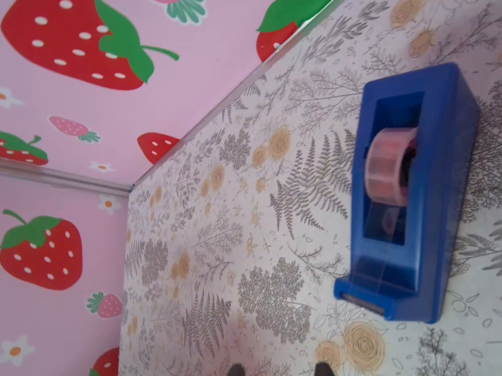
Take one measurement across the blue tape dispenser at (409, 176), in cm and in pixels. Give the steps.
Real size ≈ 14.1 cm
Edge pixels: (387, 319), (426, 68)
Size in pixels = √((426 - 387)² + (319 - 68)²) = 254 px
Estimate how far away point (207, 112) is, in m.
0.536
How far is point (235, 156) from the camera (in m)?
0.420
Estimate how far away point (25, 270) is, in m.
0.671
